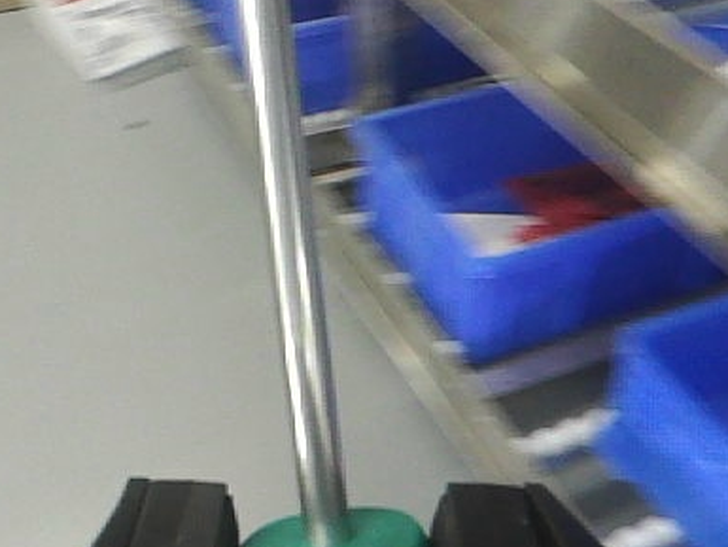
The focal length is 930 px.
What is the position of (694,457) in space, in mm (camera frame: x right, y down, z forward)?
(293, 163, 838)

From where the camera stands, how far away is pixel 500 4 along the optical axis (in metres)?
0.67

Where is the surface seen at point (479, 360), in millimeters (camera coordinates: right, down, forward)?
(134, 101, 1089)

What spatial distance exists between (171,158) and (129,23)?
490mm

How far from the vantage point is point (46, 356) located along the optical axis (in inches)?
65.21

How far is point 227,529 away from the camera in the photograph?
0.11 metres

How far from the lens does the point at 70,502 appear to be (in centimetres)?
142.4

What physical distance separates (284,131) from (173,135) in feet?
6.95

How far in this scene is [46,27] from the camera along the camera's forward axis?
2.60 metres

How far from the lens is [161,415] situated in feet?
5.06

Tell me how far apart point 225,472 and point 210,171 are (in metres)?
0.81

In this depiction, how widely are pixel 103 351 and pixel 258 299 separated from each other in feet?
0.96

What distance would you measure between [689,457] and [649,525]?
0.13 metres

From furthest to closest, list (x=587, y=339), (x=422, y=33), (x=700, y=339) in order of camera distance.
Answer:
(x=422, y=33) > (x=587, y=339) > (x=700, y=339)

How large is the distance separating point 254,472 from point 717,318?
0.76 metres

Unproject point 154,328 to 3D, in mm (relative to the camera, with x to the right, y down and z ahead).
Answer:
(-383, 100, 1697)

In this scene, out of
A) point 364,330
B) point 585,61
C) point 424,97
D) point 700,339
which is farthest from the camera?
point 364,330

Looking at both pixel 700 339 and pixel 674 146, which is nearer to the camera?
pixel 674 146

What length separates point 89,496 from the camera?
1428mm

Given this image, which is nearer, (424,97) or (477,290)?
(477,290)

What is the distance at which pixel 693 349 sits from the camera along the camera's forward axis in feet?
3.17

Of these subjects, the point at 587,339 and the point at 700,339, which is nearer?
the point at 700,339

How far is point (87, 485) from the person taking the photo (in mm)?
1446
